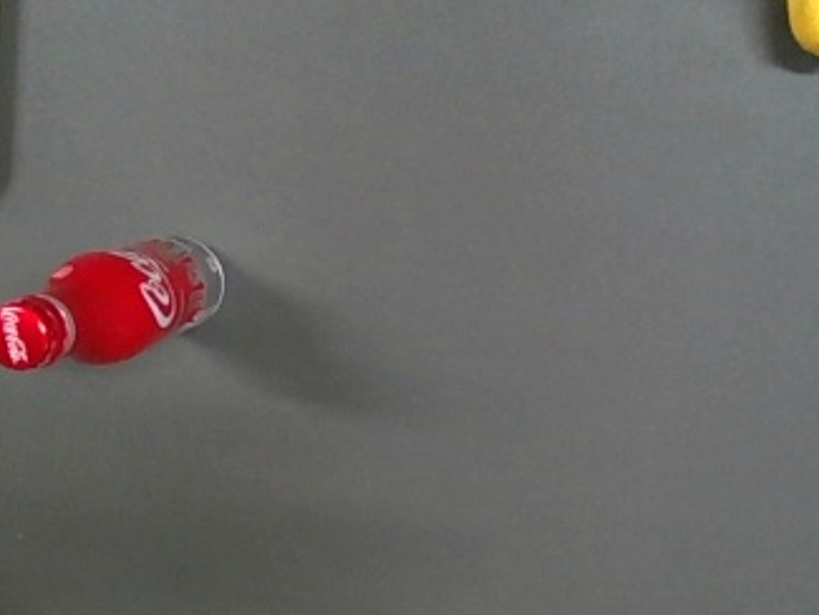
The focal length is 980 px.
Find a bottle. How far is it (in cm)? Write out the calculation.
Position in the image: (112, 301)
Opposite edges: (92, 252), (115, 360)
Span in the image = sqrt((115 - 92)**2 + (360 - 252)**2) = 110 px
Real span ~ 5.0 cm
Distance from the camera = focal length * real span / span in the image = 980 * 5.0 / 110 = 44.5 cm
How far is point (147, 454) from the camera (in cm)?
56.1
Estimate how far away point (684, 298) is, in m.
0.522
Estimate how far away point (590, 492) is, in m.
0.547
